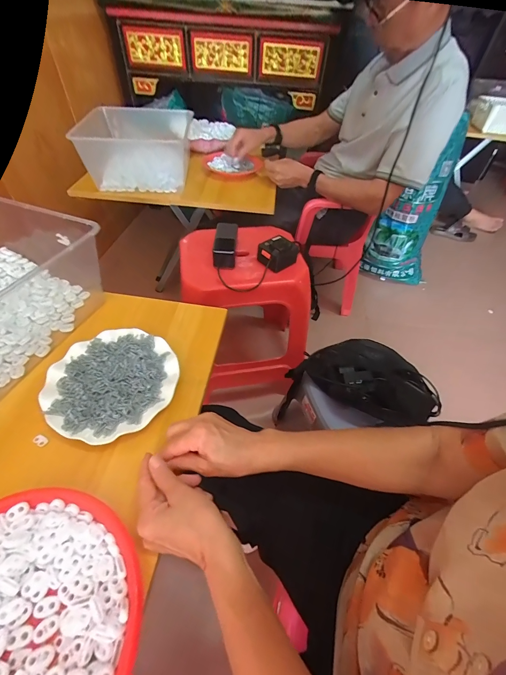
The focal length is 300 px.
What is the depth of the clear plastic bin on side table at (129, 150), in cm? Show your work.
Edge pixels: (66, 136), (188, 136)
True size ≈ 37.0 cm
Apparent size = 188 - 66 = 122 px
Distance from the camera = focal length · true size / apparent size = 300 · 37.0 / 122 = 91.0 cm
